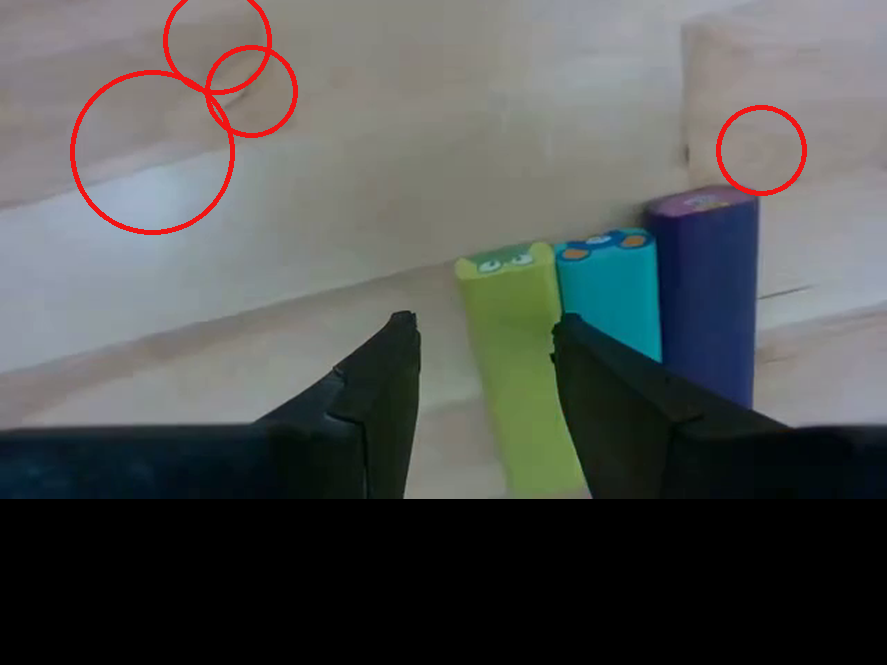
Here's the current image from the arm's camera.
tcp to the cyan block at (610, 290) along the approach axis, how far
0.2 inches
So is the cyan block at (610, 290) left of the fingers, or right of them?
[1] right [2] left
[1]
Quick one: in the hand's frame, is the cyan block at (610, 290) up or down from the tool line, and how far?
up 0.3 inches
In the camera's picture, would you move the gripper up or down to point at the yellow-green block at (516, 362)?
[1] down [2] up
[1]
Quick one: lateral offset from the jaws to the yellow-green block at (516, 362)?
right 0.3 inches
